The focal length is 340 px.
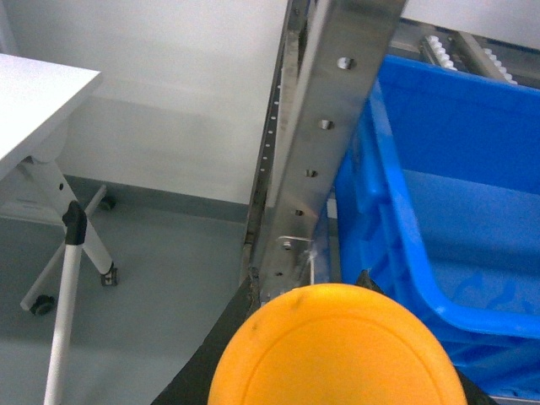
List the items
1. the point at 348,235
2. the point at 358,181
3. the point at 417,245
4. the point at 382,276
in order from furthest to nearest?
the point at 348,235
the point at 358,181
the point at 382,276
the point at 417,245

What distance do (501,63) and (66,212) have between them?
126.0 cm

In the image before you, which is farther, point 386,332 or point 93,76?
point 93,76

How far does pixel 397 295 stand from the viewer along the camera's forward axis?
0.218 metres

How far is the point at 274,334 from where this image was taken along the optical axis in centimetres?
6.5

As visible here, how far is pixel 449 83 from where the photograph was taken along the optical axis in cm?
41.5

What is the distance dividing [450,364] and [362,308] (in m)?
0.019

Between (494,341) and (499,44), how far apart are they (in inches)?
43.48

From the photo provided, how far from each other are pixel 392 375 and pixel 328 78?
8.86 inches

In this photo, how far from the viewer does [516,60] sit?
100.3 centimetres

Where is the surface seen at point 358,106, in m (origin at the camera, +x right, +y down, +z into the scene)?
(0.063, -0.080, 0.261)

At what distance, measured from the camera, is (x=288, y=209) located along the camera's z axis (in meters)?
0.336

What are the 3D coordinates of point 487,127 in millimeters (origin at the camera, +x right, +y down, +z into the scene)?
(292, -114, 463)

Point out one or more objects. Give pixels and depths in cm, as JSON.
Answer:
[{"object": "yellow button", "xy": [337, 355], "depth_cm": 6.2}, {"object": "blue box", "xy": [439, 194], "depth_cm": 49.9}]

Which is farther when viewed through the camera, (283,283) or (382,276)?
(283,283)

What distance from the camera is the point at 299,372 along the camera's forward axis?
0.203 ft

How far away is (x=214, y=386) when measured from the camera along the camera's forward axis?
6.3 centimetres

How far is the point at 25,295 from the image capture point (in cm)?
96.1
